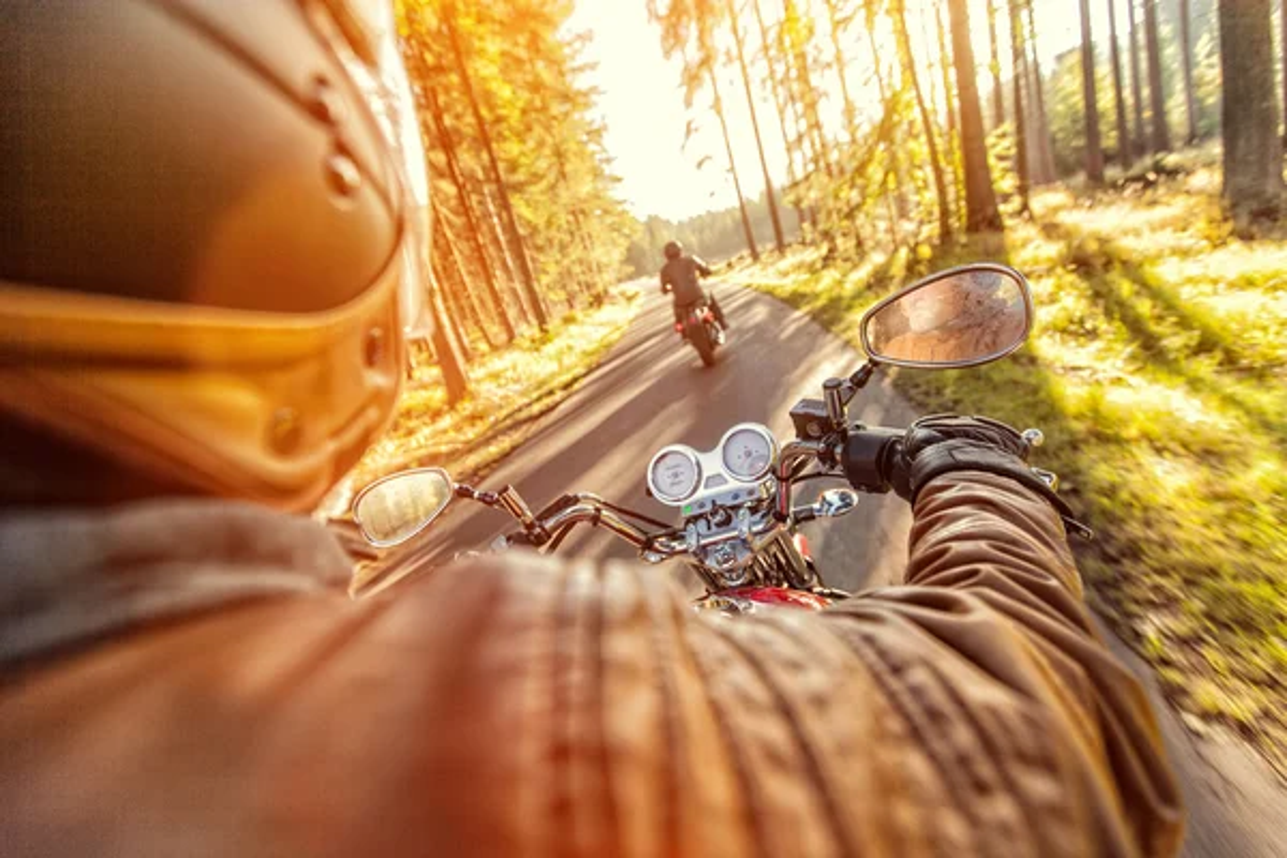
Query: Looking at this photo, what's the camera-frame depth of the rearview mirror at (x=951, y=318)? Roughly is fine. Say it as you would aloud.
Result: six hundred sixty-four millimetres
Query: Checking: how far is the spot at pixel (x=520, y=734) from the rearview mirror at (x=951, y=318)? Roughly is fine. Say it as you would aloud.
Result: five hundred nineteen millimetres
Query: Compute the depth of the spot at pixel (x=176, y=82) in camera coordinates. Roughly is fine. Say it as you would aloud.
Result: four hundred forty-one millimetres
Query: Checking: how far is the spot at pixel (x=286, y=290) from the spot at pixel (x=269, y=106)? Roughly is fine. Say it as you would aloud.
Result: one hundred seventeen millimetres
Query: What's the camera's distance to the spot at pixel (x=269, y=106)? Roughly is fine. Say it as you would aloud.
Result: four hundred sixty-four millimetres
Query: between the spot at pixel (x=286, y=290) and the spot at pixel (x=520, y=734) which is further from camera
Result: the spot at pixel (x=286, y=290)
